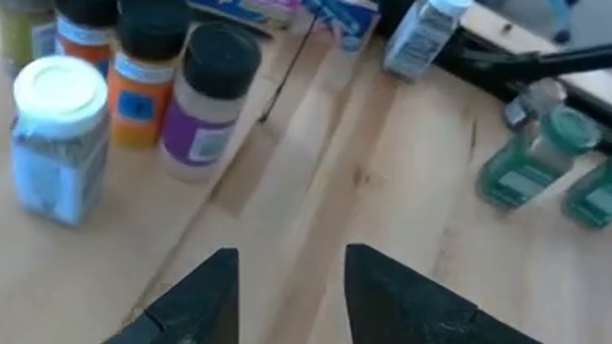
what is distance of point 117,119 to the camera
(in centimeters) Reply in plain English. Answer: From where the picture was taken, point 117,119 is about 34.7 centimeters away.
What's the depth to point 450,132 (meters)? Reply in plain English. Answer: Seen from the camera, point 450,132 lies at a depth of 0.588 meters.
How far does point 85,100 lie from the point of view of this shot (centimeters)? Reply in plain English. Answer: Relative to the camera, point 85,100 sits at a depth of 24.9 centimeters.
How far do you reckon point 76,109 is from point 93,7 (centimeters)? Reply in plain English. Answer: distance from point 76,109 to point 93,7 is roughly 8.8 centimeters
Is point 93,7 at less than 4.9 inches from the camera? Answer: No
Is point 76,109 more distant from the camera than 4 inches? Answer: Yes
